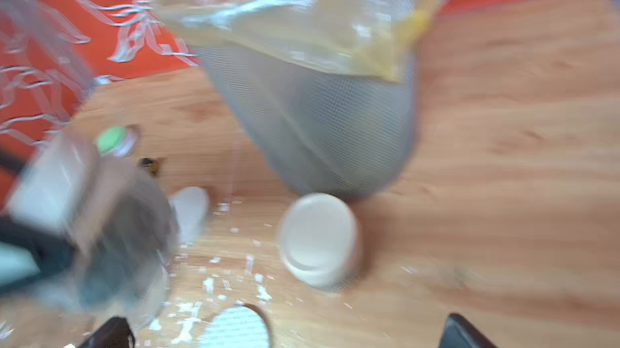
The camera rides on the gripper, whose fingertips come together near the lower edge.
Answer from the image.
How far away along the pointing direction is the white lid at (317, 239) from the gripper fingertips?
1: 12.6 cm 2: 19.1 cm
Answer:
2
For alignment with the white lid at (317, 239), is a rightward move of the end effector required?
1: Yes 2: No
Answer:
1
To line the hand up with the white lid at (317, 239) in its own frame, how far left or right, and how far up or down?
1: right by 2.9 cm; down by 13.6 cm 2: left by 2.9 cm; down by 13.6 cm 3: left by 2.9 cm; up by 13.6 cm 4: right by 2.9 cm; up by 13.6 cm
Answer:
1
